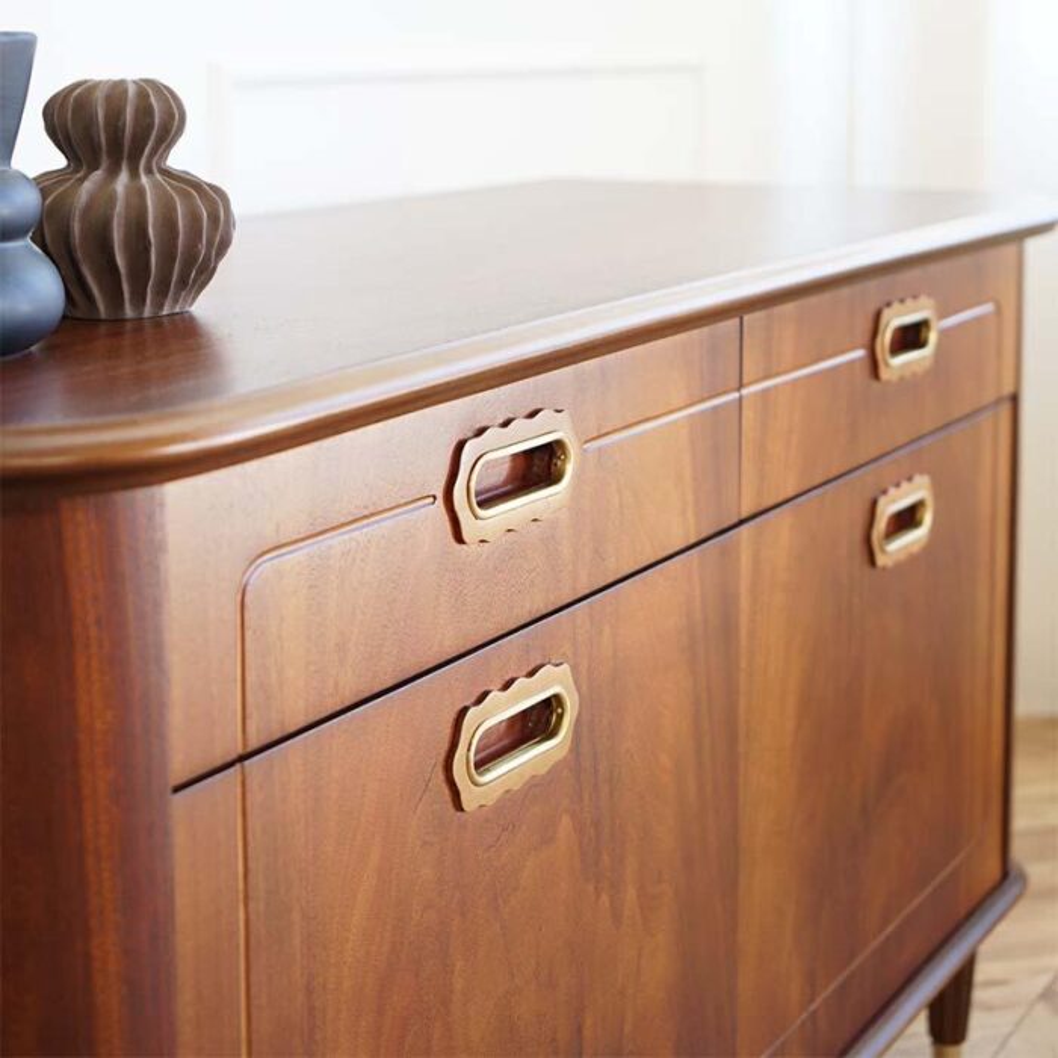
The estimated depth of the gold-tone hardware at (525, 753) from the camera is 5.6 feet.
